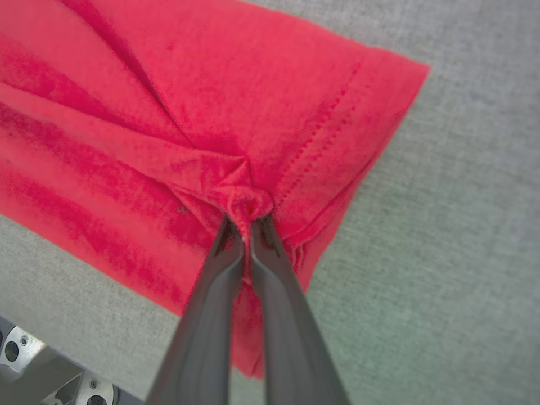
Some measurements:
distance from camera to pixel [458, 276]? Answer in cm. about 9.6cm
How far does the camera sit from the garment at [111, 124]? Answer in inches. about 4.0in
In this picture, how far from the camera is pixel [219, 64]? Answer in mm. about 96mm
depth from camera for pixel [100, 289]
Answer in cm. about 11.3cm
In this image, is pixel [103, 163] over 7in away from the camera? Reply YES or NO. NO
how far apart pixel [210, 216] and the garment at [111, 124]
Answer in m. about 0.055m
